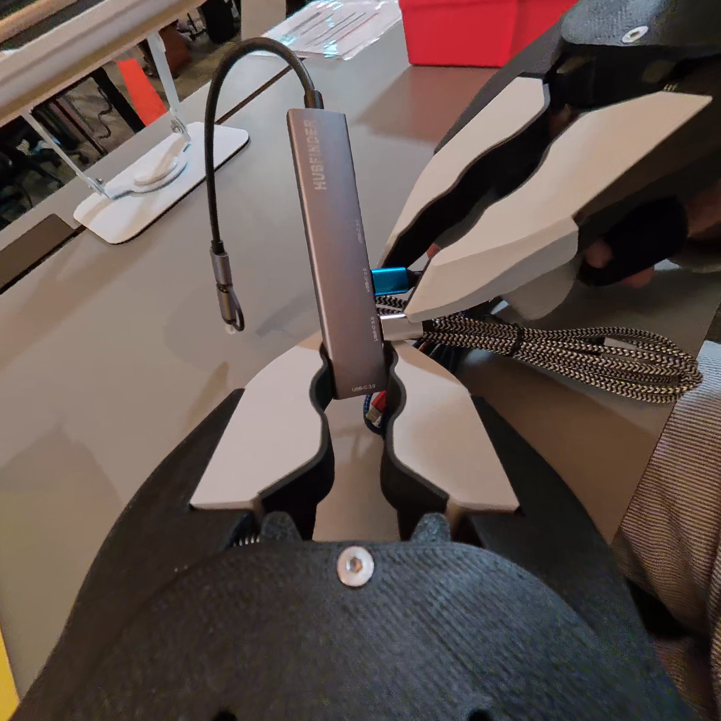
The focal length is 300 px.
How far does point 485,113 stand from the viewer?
0.119 metres

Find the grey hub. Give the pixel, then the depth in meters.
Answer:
(335, 242), 0.109 meters

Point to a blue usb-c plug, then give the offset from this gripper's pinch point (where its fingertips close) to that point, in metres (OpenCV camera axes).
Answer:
[389,280], offset (0.013, -0.021, -0.026)

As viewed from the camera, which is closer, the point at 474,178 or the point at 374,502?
the point at 474,178

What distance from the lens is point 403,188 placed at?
0.906 ft

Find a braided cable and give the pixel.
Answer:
(566, 352)

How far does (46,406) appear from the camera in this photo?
25.0 cm

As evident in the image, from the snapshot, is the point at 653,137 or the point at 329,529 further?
the point at 329,529

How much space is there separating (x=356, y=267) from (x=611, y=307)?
16.4cm

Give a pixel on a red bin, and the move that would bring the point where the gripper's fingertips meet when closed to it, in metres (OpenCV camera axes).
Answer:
(461, 34), offset (0.111, -0.343, 0.184)

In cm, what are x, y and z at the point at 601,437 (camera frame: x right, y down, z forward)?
(11.8, 3.8, 14.8)

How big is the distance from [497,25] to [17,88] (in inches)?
16.95

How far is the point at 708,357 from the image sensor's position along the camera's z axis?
24.3cm

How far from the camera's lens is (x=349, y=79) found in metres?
0.414

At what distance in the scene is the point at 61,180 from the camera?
2.485 m

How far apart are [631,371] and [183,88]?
4.267 metres

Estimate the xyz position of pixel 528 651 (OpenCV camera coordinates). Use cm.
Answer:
(2.3, 4.0, 4.1)

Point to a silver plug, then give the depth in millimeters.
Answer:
[398,329], 117 millimeters

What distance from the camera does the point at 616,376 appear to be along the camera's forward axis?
5.65 inches

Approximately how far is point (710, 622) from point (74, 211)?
76.4cm

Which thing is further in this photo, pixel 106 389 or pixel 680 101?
pixel 106 389

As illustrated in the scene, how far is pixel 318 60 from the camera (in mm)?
474
